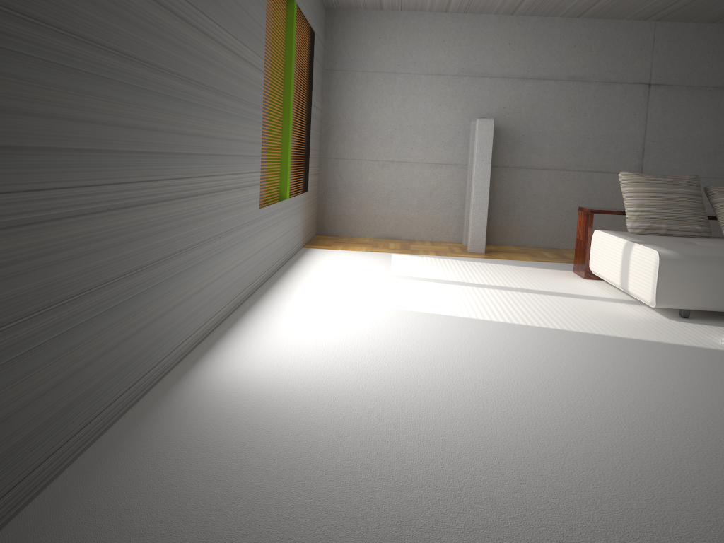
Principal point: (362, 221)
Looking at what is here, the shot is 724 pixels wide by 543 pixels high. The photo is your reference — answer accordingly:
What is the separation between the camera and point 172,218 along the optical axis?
3038 mm

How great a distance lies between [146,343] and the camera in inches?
110

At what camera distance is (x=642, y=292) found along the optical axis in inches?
196

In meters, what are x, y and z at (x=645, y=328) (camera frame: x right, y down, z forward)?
(2.03, 0.77, 4.49)

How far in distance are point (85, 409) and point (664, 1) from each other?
7.65m

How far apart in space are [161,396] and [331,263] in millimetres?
3810

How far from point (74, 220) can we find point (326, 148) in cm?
678

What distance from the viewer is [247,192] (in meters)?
4.57

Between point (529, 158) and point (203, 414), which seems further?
point (529, 158)

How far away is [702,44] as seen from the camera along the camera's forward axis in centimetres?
838

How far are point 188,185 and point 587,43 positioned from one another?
6.91m

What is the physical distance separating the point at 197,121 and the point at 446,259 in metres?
4.39

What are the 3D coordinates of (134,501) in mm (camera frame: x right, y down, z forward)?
(-714, 880, 1964)

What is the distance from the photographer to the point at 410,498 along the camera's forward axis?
2062mm

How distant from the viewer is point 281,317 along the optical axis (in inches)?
169

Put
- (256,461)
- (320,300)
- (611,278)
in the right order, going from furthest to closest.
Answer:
(611,278), (320,300), (256,461)

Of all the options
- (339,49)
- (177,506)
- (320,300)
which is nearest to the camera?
(177,506)

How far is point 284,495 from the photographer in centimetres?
204

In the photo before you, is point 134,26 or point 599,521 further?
point 134,26

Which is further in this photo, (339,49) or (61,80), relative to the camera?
(339,49)

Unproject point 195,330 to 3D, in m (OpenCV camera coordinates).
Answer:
(-0.93, 0.61, 3.50)

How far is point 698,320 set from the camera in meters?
4.81

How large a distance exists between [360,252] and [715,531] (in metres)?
5.58
